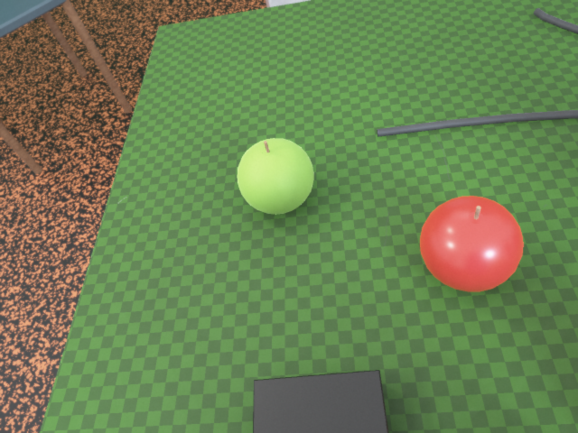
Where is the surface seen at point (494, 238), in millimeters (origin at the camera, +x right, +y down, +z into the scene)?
(120, 13, 269)

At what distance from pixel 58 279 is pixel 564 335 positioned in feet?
4.348

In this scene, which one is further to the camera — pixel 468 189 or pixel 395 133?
pixel 395 133

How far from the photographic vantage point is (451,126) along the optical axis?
0.396 m

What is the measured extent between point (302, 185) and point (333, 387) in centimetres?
14.6

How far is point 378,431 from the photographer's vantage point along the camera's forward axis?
0.810 feet

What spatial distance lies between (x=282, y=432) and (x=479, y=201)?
17.9cm

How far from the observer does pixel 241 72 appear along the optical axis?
1.639 ft

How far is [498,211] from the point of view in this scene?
0.917 feet

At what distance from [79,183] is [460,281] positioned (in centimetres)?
149.8

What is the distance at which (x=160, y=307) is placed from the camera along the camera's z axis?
13.54 inches

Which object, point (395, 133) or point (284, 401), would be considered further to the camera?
point (395, 133)

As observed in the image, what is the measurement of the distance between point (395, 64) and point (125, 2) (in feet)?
7.198

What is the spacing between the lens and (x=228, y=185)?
1.329 feet

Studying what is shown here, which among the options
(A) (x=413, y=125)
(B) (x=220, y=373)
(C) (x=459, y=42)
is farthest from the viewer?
(C) (x=459, y=42)

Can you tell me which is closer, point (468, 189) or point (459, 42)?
point (468, 189)

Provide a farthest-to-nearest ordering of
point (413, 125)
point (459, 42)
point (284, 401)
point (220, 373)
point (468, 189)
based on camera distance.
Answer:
point (459, 42) > point (413, 125) > point (468, 189) > point (220, 373) > point (284, 401)

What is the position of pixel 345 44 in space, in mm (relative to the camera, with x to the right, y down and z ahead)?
(61, -185, 497)

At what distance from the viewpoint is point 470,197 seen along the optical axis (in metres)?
0.293

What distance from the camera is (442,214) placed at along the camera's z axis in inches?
11.34

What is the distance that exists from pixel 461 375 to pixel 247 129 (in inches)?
11.16

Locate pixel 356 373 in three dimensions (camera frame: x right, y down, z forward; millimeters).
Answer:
(39, 91, 267)

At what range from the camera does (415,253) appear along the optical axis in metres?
0.334
